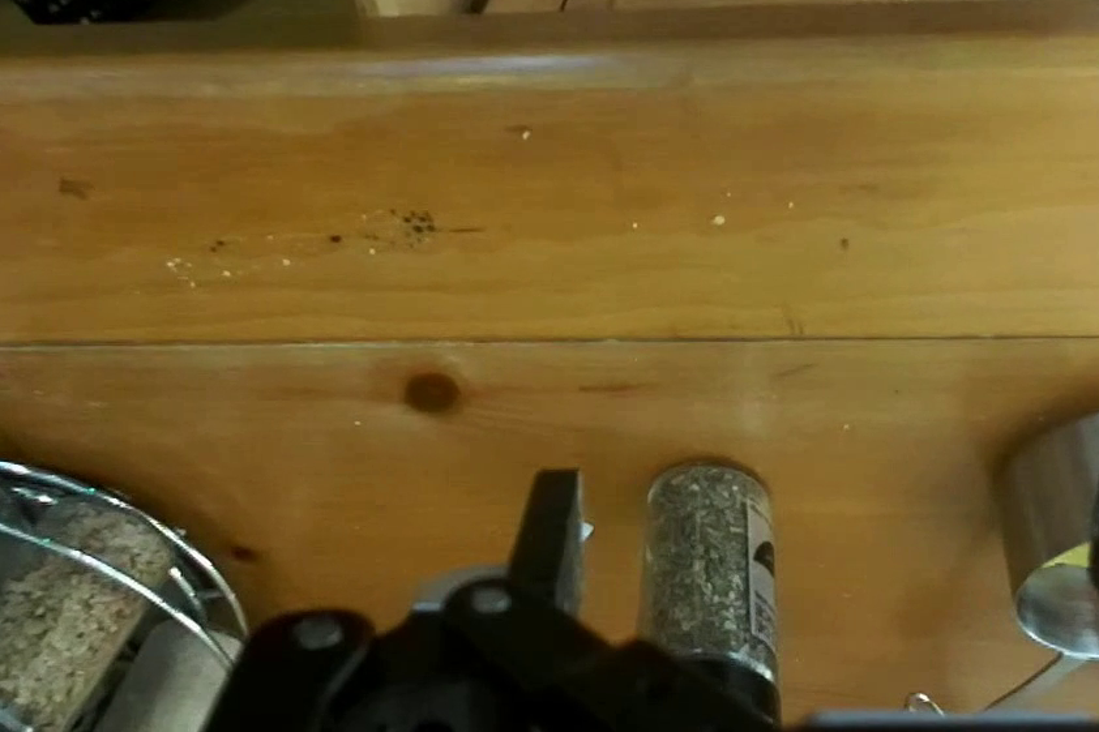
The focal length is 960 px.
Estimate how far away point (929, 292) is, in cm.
27.0
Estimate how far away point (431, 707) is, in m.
0.112
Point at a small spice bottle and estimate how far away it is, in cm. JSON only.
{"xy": [706, 573], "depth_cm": 28.6}
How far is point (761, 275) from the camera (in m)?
0.269
